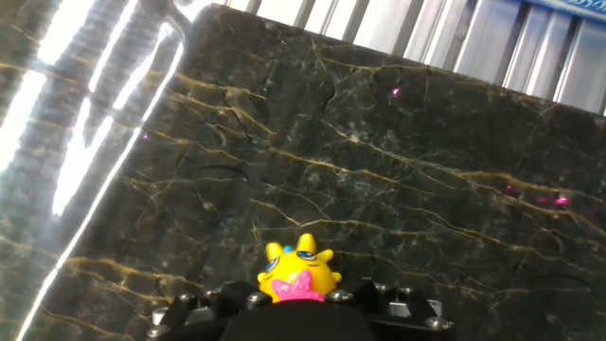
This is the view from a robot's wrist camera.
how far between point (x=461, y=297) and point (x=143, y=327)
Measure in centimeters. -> 21.4 cm.
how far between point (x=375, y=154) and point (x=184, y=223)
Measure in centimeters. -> 14.1 cm.
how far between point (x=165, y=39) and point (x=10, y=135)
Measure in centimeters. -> 13.0 cm.
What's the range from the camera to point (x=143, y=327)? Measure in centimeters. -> 29.0 cm.
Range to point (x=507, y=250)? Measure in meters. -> 0.288 m.
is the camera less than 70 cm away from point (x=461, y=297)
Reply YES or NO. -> YES.
